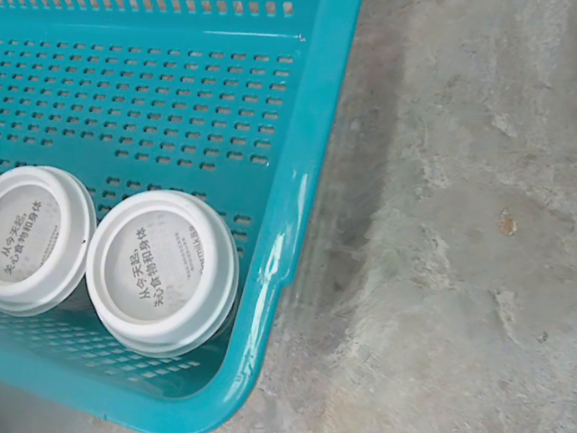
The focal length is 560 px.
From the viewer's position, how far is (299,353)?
0.304m

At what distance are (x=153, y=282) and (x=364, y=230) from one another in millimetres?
124

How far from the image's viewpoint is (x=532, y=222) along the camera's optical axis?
1.008ft

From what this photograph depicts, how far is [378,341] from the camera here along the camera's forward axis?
0.300m

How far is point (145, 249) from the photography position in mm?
258

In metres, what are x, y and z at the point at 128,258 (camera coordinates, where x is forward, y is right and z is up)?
(0.258, -0.077, -0.019)

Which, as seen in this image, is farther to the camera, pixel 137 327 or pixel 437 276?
pixel 437 276

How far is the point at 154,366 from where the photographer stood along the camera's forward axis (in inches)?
9.96

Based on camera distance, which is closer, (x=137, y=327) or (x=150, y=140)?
(x=137, y=327)

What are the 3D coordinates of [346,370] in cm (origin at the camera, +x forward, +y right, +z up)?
(29.7, 2.8, -7.6)

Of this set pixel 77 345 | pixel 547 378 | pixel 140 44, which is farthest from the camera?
pixel 140 44

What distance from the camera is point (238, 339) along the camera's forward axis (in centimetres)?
20.3

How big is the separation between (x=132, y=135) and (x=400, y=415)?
22.5 centimetres

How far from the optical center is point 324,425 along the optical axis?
0.953 ft

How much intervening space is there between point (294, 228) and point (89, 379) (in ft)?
0.316

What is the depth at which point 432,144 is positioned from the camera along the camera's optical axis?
0.329 metres

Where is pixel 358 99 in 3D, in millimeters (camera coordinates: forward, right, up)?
(346, 37, 62)

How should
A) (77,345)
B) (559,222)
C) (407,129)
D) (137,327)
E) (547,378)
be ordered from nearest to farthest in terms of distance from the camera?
1. (137,327)
2. (77,345)
3. (547,378)
4. (559,222)
5. (407,129)

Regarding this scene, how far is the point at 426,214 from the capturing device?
0.317 m

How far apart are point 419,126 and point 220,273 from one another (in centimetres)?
15.2

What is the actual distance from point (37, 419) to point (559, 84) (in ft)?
1.119

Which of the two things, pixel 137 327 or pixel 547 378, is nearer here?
pixel 137 327

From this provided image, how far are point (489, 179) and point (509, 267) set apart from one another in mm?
45
